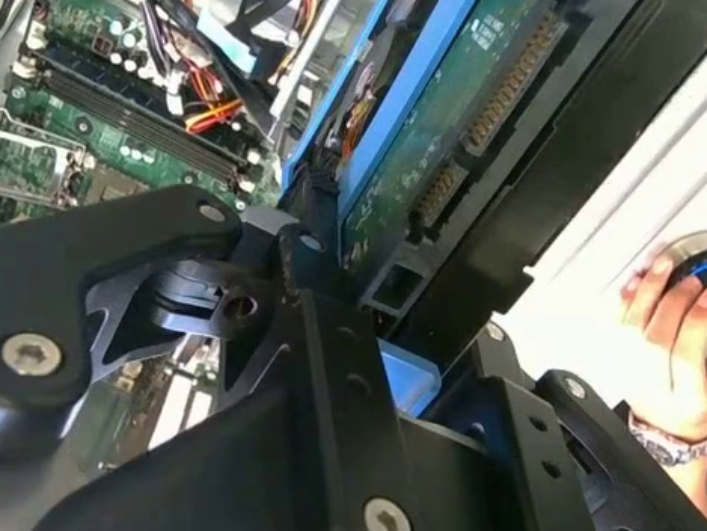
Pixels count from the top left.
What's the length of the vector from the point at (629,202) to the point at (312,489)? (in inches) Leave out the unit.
16.9
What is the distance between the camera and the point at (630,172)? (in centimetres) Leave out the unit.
42.6
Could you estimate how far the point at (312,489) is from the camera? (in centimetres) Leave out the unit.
6.5
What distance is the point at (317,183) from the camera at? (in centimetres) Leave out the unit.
15.6
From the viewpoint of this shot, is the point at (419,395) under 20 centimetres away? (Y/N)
Y.
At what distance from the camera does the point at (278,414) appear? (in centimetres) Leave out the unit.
7.8
